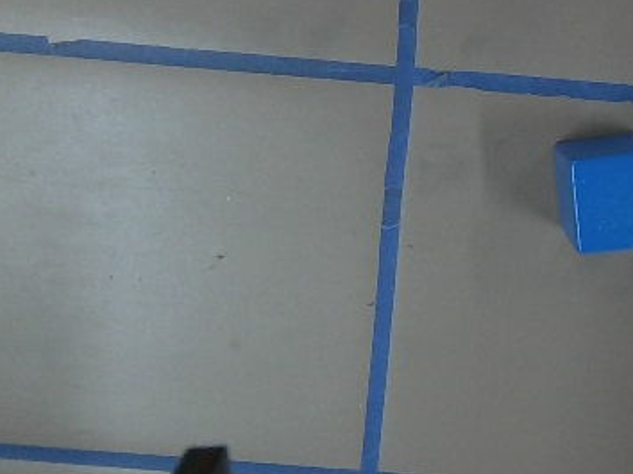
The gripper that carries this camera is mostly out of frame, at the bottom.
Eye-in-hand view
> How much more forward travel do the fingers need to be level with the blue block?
Around 24.9 centimeters
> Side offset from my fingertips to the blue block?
8.4 centimeters to the right
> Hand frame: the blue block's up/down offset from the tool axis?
2.1 centimeters up
